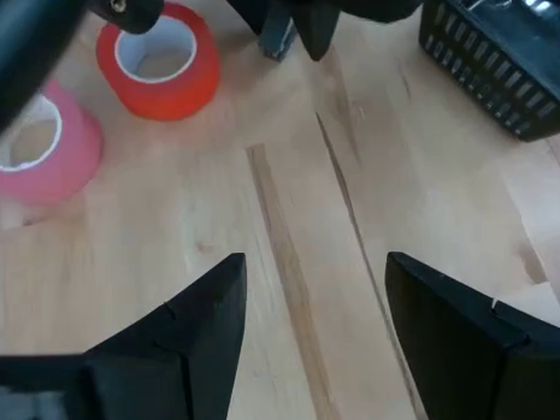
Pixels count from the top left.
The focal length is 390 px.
camera to the surface at column 348, row 130 distance pls
[a] 9 inches
[b] 4 inches
a
Give the 3D distance separating the surface at column 348, row 130 and the surface at column 449, row 134.
[a] 1 inch
[b] 4 inches
[c] 7 inches
[d] 2 inches
d
Compute the depth of the surface at column 463, row 166 in camera coordinates.
[a] 33 inches
[b] 17 inches
[c] 4 inches
[d] 8 inches
d
the depth at the surface at column 448, row 253?
[a] 5 inches
[b] 8 inches
b
What's the length of the vector from the surface at column 93, row 142 to the surface at column 448, row 253?
[a] 8 inches
[b] 29 inches
[c] 4 inches
[d] 15 inches
a
Could you estimate how far the surface at column 549, row 274 is from the camera?
[a] 14 inches
[b] 8 inches
b
Give me the depth of the surface at column 93, row 142.
[a] 18 inches
[b] 8 inches
[c] 38 inches
[d] 4 inches
b
